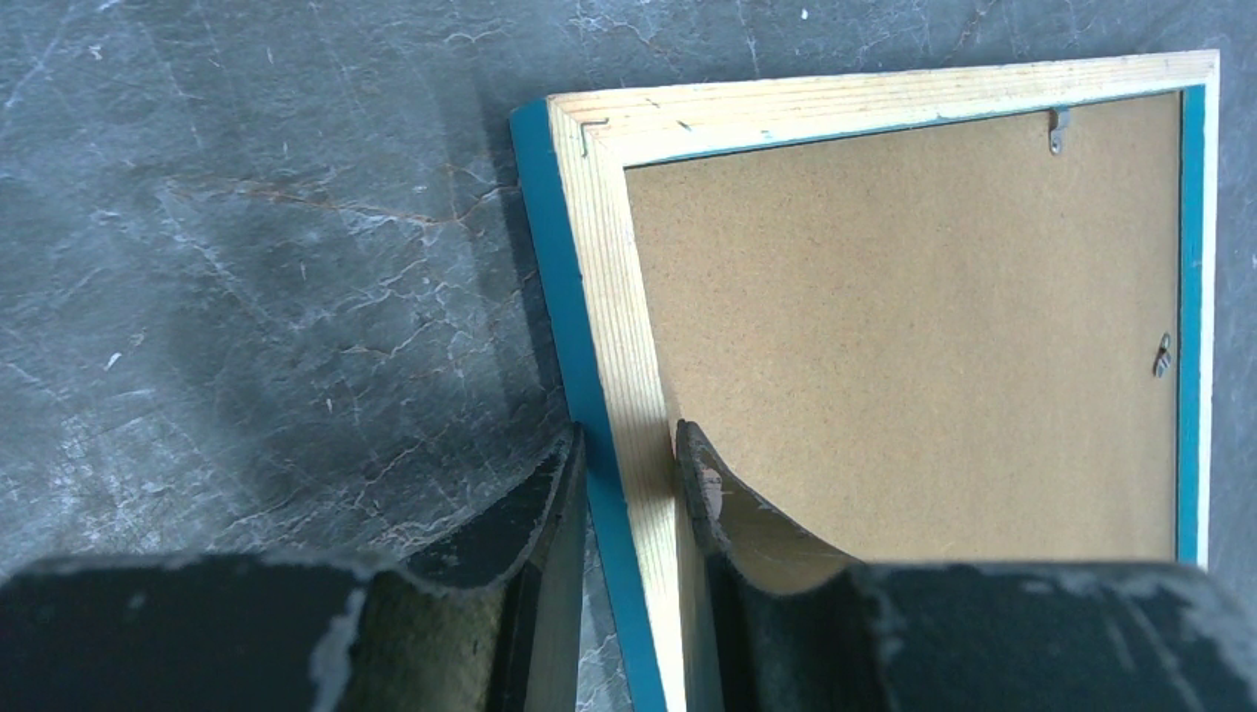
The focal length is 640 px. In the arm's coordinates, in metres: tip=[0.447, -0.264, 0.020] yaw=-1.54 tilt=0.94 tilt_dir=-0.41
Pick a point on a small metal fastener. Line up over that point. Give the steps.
Small metal fastener: pixel (1059, 117)
Where the gripper would land: (630, 437)
Gap right in the picture ≈ 0.180 m
Gap up in the picture ≈ 0.100 m
Picture right, in the arm's axes = (cos(yaw), sin(yaw)) = (cos(-1.54), sin(-1.54)) = (0.031, -1.000)
Picture up, in the arm's axes = (-sin(yaw), cos(yaw)) = (1.000, 0.031)
Move = gap right · picture right + gap up · picture up = 0.180 · (0.031, -1.000) + 0.100 · (1.000, 0.031) = (0.106, -0.177) m
Goal = tip + move = (0.447, -0.264) + (0.106, -0.177) = (0.553, -0.441) m
Distance to move = √(0.106² + (-0.177)²) = 0.206 m
Lined up to begin with (within 0.02 m)? 0.206 ≥ 0.02, so no
